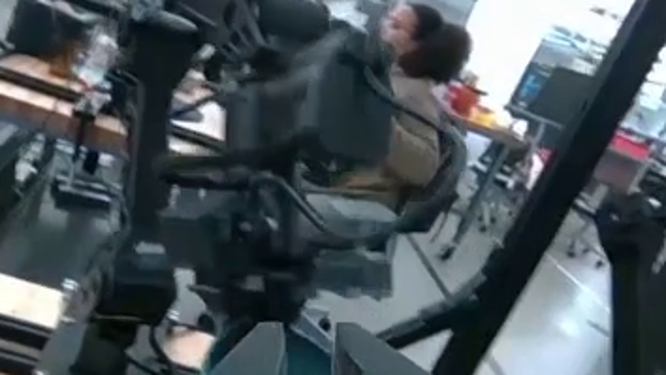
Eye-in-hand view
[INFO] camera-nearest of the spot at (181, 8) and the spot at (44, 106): the spot at (181, 8)
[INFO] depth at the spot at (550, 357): 3689 millimeters
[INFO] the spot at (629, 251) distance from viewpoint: 725 millimeters
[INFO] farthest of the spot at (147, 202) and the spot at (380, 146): the spot at (147, 202)
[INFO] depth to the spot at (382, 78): 379 millimeters
